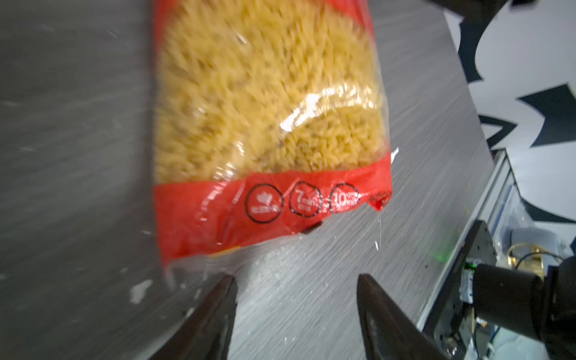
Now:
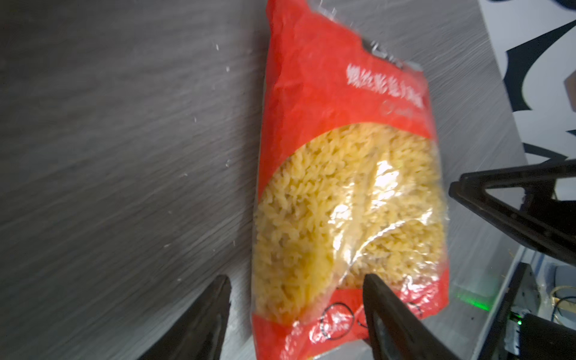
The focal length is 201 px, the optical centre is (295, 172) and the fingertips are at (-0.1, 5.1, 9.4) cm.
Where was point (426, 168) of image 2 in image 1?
[357, 52]
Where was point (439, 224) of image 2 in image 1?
[377, 112]
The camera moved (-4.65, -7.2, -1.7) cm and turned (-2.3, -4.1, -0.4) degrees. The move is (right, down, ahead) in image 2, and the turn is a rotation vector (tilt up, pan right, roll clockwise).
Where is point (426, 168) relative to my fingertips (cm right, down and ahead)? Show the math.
Same point in image 1: (357, 52)
Lens distortion: small
Without the rotation = (357, 52) rotated by (2.3, 4.1, 0.4) degrees = (376, 38)
Disparity in y = 38 - 168 = -130 px
Pixels from centre = 38 - 172 = -134 px
Depth = (focal length * move down - pixels from centre * move ahead) / disparity = (201 * (-7.2) - (-134) * (-1.7)) / (-130) = (-1447.2 - 227.8) / (-130) = -1675 / (-130) = 12.9 cm
Right of the camera = (x - centre x) * depth / focal length = (426 - 295) * 12.9 / 201 = 8.4 cm
Down from the camera = (y - centre y) * depth / focal length = (168 - 172) * 12.9 / 201 = -0.3 cm
From the fingertips = (right, down, depth) - fingertips = (8.4, -0.3, 12.9) - (-0.1, 5.1, 9.4) = (8.5, -5.4, 3.5) cm
Between the fingers? no
